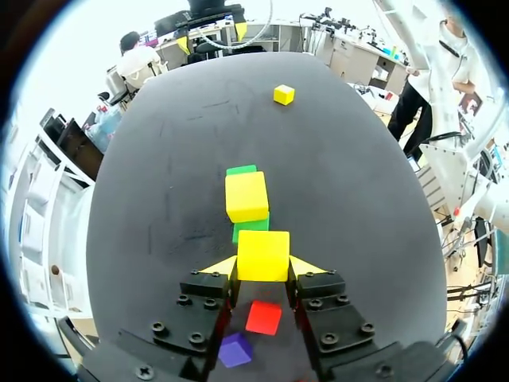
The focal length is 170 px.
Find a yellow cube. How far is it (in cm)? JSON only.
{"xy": [264, 250], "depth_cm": 10.1}
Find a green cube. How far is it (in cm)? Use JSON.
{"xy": [260, 224], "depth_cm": 14.1}
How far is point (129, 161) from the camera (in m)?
0.25
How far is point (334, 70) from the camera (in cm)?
146.9
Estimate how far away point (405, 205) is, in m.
0.21
